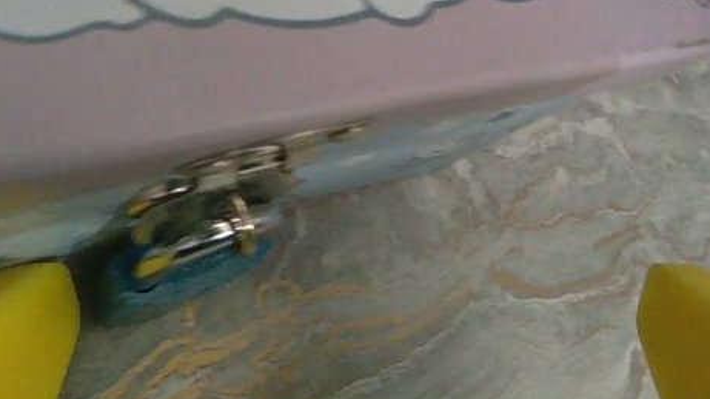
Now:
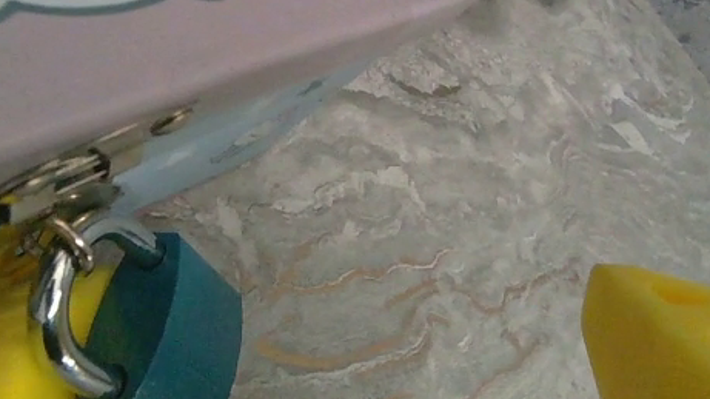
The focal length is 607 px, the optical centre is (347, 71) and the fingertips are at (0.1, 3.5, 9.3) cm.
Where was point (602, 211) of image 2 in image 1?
out of view
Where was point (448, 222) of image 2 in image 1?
[651, 173]
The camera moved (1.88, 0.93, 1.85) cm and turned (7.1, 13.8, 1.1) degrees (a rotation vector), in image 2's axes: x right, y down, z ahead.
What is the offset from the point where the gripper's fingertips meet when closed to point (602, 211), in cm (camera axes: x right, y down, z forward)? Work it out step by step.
Match in image 1: out of view, so can't triangulate
Depth ≈ 25.5 cm
Right of the camera = (x − centre x) × depth ÷ focal length = (602 − 347) × 25.5 ÷ 607 = 10.7 cm
Down from the camera = (y − centre y) × depth ÷ focal length = (211 − 71) × 25.5 ÷ 607 = 5.9 cm
From the fingertips = (right, down, depth) − fingertips = (10.7, 5.9, 25.5) − (0.1, 3.5, 9.3) = (10.6, 2.4, 16.2) cm
Is that point where the fingertips would close? no
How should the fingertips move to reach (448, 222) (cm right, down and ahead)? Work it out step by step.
Match in image 1: (651, 173)
Lens distortion: small
Without the rotation = (651, 173) rotated by (-7.1, -13.8, -1.1) degrees = (493, 236)
Disparity in x = 493 − 448 = 45 px
Pixels from centre = 493 − 347 = 146 px
Depth = (focal length × move right − pixels from centre × move ahead) ÷ disparity = (607 × 1.88 − 146 × 1.85) ÷ 45 = (1141.16 − 270.1) ÷ 45 = 871.06 ÷ 45 = 19.4 cm
Right of the camera = (x − centre x) × depth ÷ focal length = (448 − 347) × 19.4 ÷ 607 = 3.2 cm
Down from the camera = (y − centre y) × depth ÷ focal length = (222 − 71) × 19.4 ÷ 607 = 4.8 cm
From the fingertips = (right, down, depth) − fingertips = (3.2, 4.8, 19.4) − (0.1, 3.5, 9.3) = (3.1, 1.3, 10.1) cm
Is that point where the fingertips would close? no
